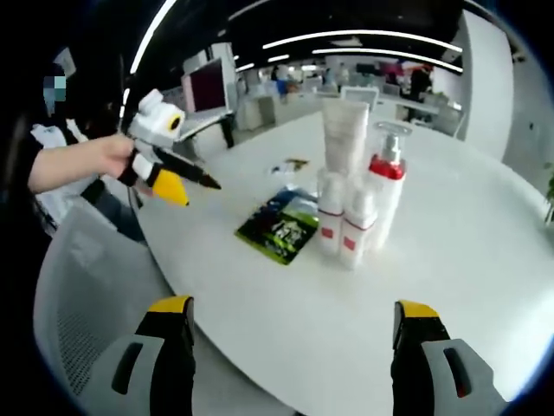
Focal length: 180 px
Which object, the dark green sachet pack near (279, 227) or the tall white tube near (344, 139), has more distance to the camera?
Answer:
the dark green sachet pack
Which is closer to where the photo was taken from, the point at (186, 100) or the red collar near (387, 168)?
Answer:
the red collar near (387, 168)
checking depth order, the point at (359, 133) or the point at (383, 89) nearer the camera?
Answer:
the point at (359, 133)
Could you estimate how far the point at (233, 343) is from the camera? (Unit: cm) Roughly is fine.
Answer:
roughly 16cm
